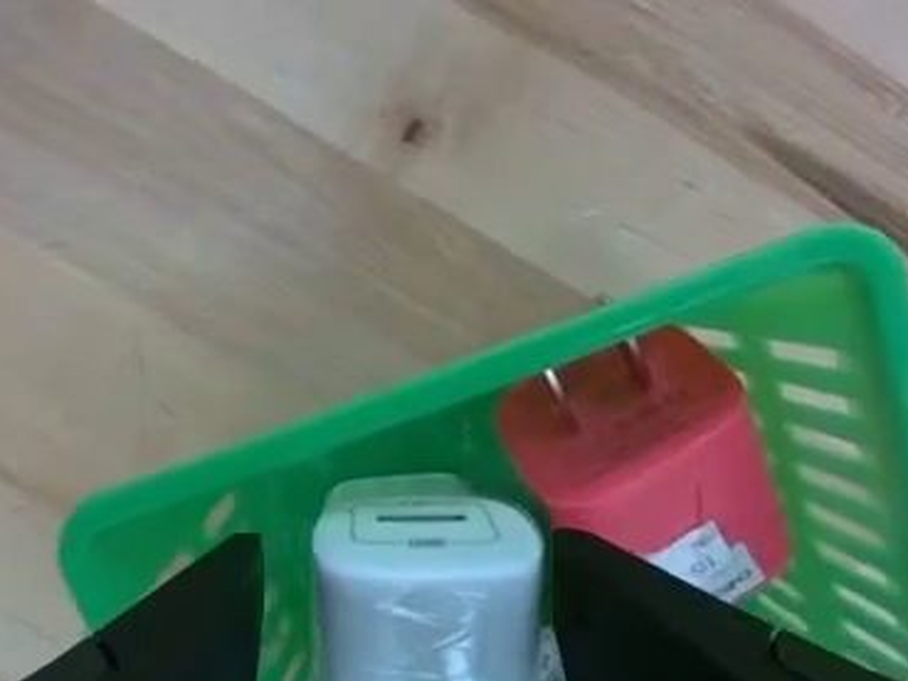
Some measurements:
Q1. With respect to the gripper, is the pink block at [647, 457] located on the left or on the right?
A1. Easy: right.

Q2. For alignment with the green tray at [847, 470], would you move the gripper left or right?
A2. Right, judging by the image.

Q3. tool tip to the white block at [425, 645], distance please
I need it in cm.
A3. approx 1.5 centimeters

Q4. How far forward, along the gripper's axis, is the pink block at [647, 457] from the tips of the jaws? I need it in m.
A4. 0.010 meters more.

